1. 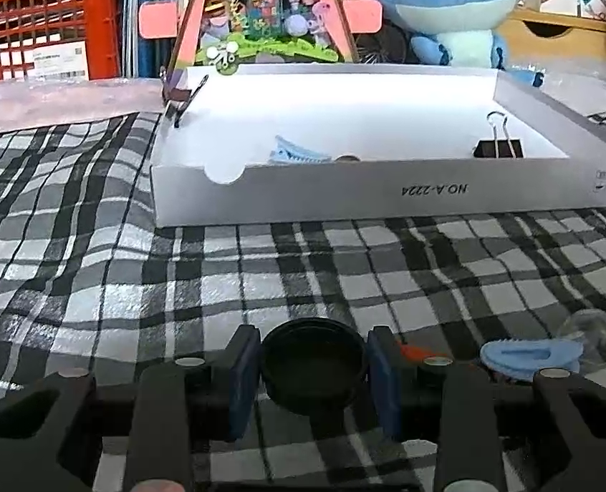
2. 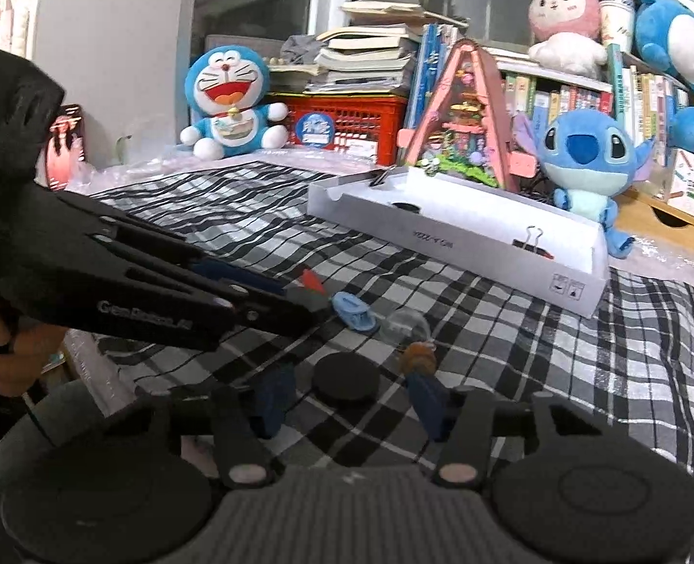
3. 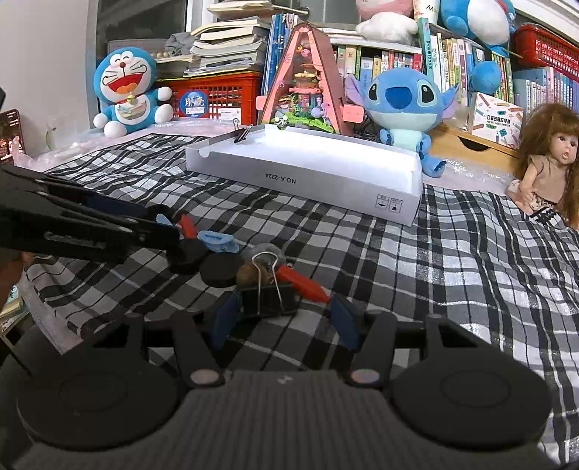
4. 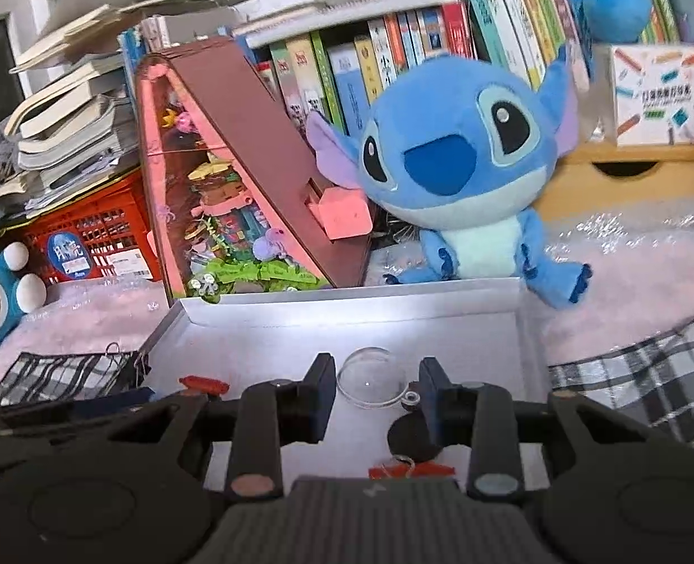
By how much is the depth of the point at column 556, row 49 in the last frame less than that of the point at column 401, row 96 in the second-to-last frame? 6.0 cm
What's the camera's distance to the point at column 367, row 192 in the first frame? about 27.3 cm
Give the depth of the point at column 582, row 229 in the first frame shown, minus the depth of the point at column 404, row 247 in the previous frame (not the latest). 4.2 cm
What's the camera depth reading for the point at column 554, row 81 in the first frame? about 55.9 cm
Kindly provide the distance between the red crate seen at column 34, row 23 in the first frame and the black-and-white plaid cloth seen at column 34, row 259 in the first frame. about 35.4 cm
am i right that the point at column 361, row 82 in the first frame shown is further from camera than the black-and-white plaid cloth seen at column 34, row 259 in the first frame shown yes
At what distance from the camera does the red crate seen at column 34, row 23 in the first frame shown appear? about 46.8 cm
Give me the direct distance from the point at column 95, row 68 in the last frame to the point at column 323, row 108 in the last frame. about 25.0 cm
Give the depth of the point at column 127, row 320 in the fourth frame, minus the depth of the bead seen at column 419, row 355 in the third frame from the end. 23.2 cm
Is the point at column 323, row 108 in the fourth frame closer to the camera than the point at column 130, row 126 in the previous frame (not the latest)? yes
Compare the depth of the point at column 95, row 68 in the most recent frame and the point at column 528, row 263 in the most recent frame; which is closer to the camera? the point at column 528, row 263 in the most recent frame
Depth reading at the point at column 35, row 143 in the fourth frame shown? about 39.5 cm
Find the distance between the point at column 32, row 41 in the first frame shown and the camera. about 47.8 cm
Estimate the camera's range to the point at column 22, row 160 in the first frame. about 33.6 cm
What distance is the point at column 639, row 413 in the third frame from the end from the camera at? about 14.8 cm
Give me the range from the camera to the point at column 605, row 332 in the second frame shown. about 22.2 cm
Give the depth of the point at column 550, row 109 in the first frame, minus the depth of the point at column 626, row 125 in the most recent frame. 9.6 cm
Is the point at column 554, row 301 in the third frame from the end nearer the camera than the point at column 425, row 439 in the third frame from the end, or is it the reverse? the point at column 425, row 439 in the third frame from the end
